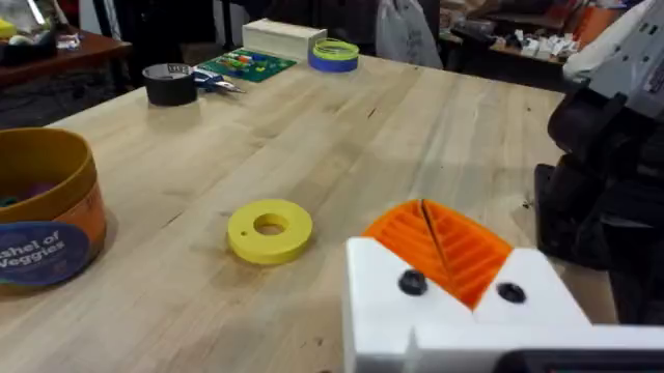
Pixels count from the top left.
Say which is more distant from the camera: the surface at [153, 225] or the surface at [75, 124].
the surface at [75, 124]
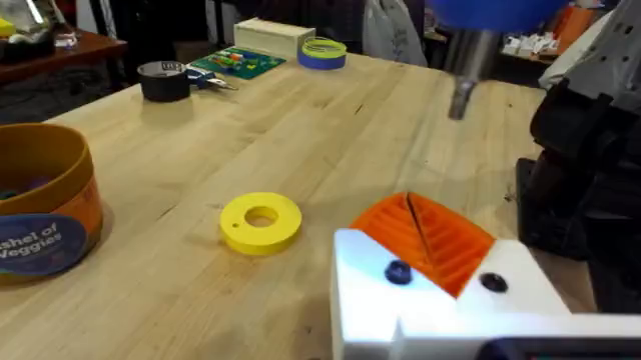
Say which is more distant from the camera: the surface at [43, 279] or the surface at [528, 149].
the surface at [528, 149]
